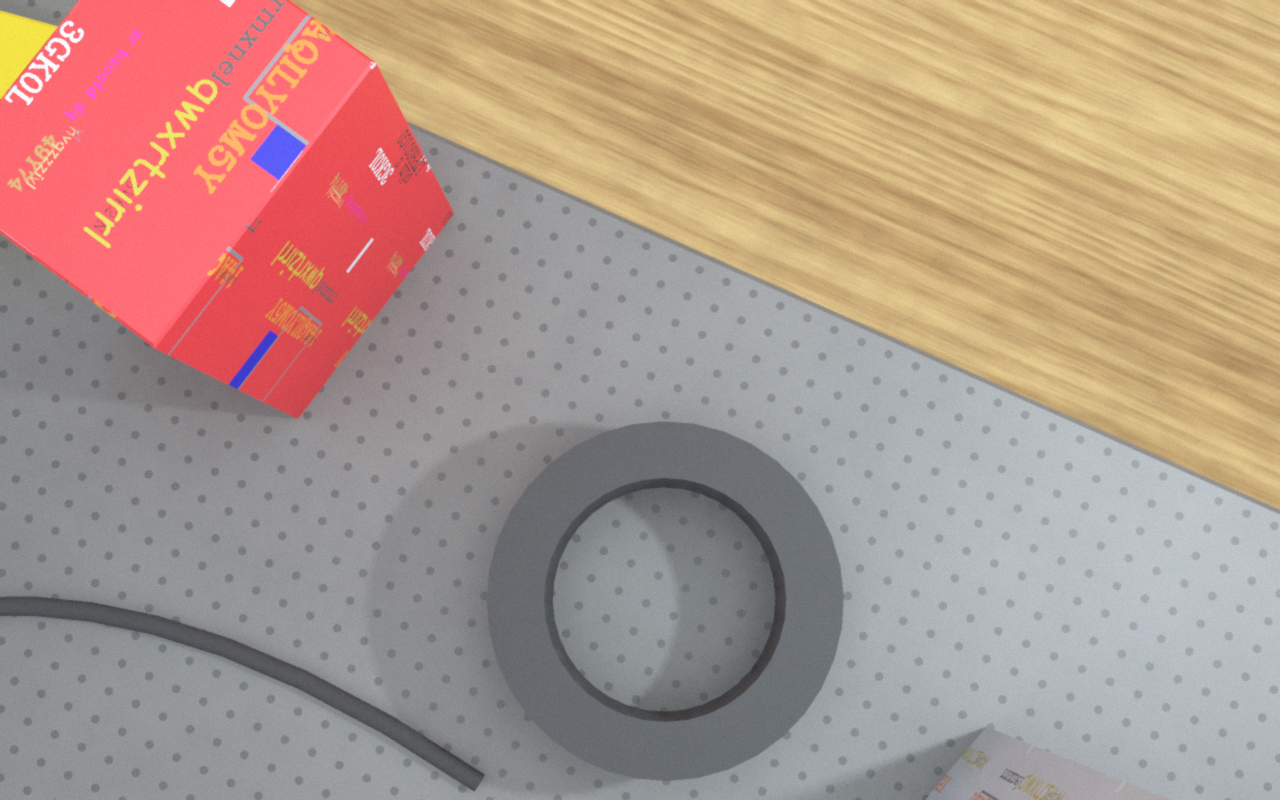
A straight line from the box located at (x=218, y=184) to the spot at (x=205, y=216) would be 0.9 centimetres long.
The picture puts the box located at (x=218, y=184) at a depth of 41.9 centimetres.
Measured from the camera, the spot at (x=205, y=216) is 41.8 centimetres away.
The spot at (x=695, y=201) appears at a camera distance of 137.7 centimetres.
